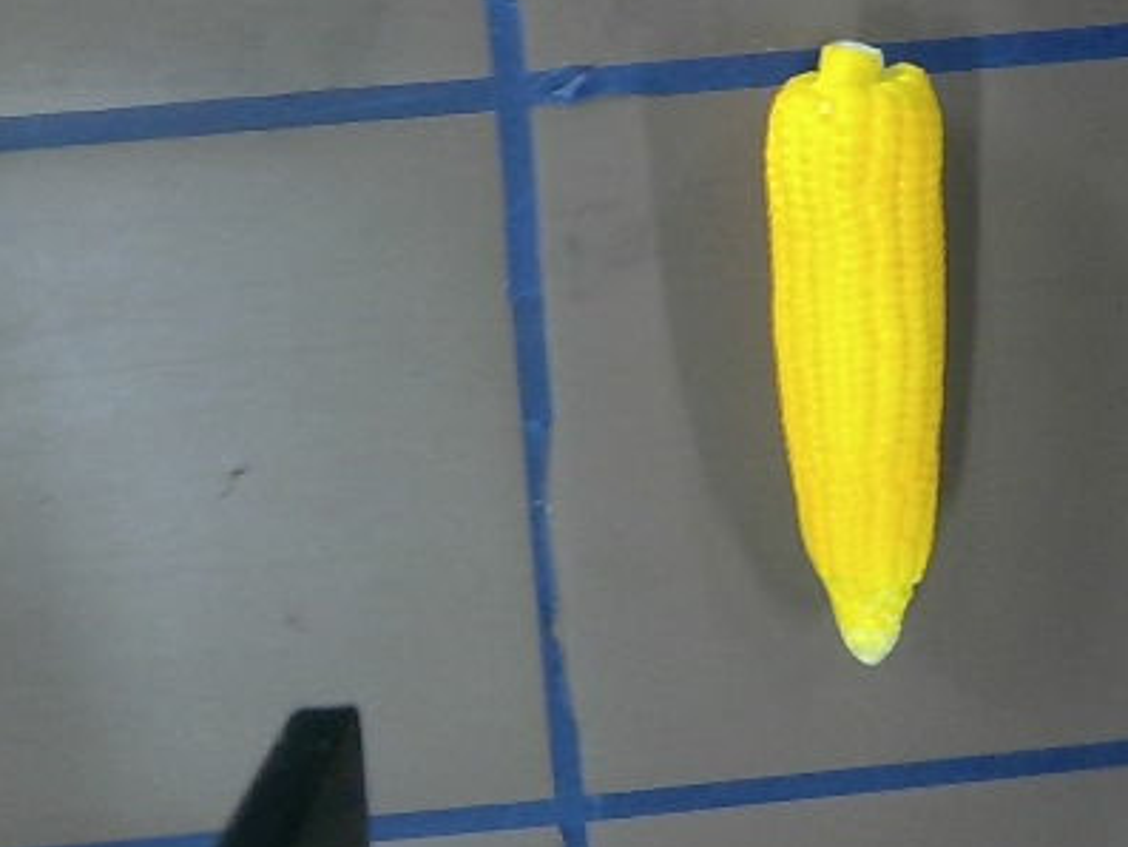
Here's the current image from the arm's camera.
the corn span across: 45 mm
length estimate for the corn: 186 mm
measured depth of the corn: 343 mm
